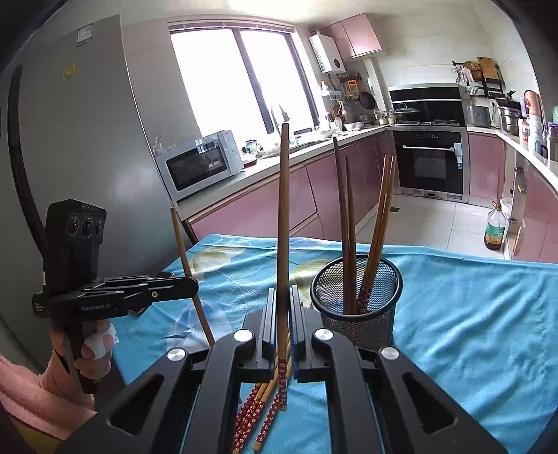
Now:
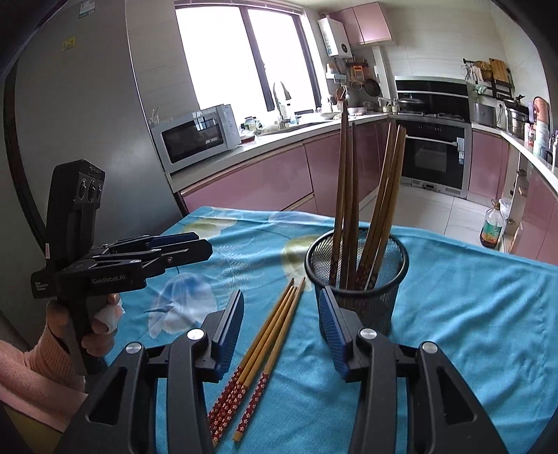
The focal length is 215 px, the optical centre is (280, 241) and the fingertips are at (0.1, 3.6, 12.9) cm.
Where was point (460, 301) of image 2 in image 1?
[458, 312]
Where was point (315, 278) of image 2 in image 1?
[319, 306]
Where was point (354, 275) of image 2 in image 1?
[355, 298]
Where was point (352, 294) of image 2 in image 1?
[353, 317]
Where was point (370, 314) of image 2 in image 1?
[370, 333]
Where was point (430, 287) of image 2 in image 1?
[429, 301]
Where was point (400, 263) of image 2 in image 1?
[395, 284]
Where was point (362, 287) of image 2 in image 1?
[364, 310]
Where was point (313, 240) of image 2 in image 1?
[319, 266]
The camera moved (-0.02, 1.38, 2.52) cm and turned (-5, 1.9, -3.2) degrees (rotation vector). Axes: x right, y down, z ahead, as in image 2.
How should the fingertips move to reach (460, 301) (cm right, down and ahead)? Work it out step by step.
In image 1: (458, 312)
Lens distortion: large, but it mostly cancels out here
Without the rotation = (458, 312) rotated by (5, -1.9, 3.2) degrees = (438, 299)
Parallax in x = 438 - 460 = -22 px
Pixels from centre = 438 - 280 = 158 px
Depth = (focal length * move right - pixels from centre * move ahead) / parallax = (215 * (-0.02) - 158 * 2.52) / (-22) = (-4.3 - 398.16) / (-22) = -402.46 / (-22) = 18.3 cm
Right of the camera ~ 21.7 cm
Down from the camera ~ 7.1 cm
From the fingertips = (right, down, depth) - fingertips = (21.7, 7.1, 18.3) - (0.1, 3.6, 12.9) = (21.6, 3.5, 5.4) cm
If I closed now, would that point be between the fingertips? no
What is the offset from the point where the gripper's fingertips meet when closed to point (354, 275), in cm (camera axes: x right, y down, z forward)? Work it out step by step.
In image 1: (355, 298)
Lens distortion: too large to triangulate
Depth by eye ~ 19.7 cm
Right of the camera ~ 7.1 cm
Down from the camera ~ 3.3 cm
From the fingertips = (right, down, depth) - fingertips = (7.1, 3.3, 19.7) - (0.1, 3.6, 12.9) = (7.0, -0.3, 6.8) cm
If I closed now, would that point be between the fingertips? no
